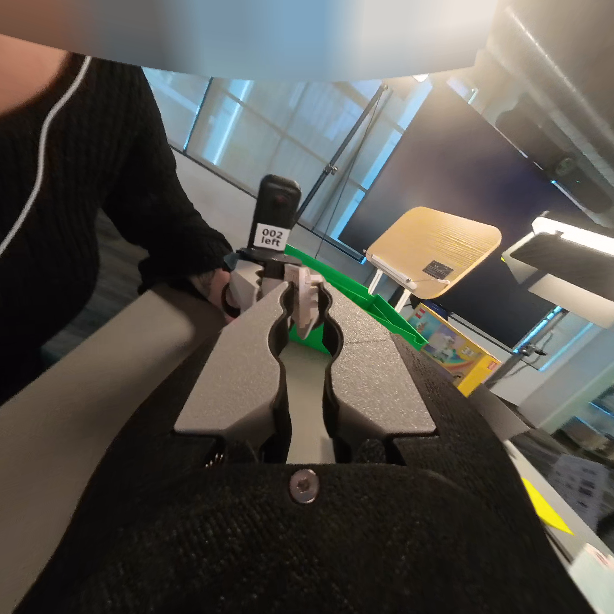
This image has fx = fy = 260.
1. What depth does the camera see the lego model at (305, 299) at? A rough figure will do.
14 centimeters
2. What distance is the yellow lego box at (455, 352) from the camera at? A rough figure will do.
48 centimeters
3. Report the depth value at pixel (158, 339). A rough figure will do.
26 centimeters
